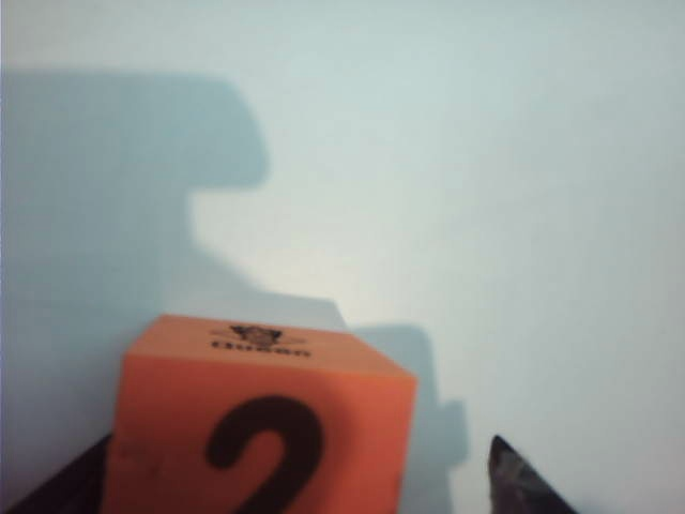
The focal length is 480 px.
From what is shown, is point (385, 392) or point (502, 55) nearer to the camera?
point (385, 392)

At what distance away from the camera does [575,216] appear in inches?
6.11

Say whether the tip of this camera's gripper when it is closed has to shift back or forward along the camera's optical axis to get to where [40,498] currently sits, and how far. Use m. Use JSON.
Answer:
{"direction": "back", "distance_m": 0.020}

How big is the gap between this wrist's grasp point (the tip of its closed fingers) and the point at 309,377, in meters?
0.02

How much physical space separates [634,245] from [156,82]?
15.3 centimetres

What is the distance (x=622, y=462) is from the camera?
0.16m

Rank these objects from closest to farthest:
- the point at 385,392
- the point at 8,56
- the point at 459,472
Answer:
the point at 385,392, the point at 8,56, the point at 459,472

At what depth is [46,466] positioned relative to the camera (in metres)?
0.12

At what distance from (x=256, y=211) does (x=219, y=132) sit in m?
0.02

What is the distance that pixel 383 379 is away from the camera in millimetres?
89

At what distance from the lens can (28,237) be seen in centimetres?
12.1

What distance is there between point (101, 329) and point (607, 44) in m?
0.17

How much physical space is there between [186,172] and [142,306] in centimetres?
3.7

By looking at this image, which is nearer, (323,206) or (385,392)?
(385,392)

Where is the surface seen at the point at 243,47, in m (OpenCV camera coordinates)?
(-0.029, -0.057, 0.132)

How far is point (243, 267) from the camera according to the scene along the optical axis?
0.13m

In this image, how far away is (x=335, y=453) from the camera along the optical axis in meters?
0.09

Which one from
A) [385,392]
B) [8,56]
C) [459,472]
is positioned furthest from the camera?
[459,472]

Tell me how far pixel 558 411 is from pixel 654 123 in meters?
0.10

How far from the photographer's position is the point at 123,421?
7.8 centimetres

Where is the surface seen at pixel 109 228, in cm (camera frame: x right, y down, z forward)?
(-6.2, -0.8, 12.5)

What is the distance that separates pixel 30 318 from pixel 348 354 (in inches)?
3.19

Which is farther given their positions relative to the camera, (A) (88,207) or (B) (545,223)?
(B) (545,223)

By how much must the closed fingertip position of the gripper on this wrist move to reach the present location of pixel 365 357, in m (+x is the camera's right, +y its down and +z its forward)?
(0.012, -0.016, 0.011)

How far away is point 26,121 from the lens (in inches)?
4.75

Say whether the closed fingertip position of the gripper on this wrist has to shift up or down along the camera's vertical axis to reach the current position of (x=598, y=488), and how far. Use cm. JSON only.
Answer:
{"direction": "down", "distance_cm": 3.7}

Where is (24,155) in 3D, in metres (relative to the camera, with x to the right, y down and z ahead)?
(-0.081, -0.025, 0.121)
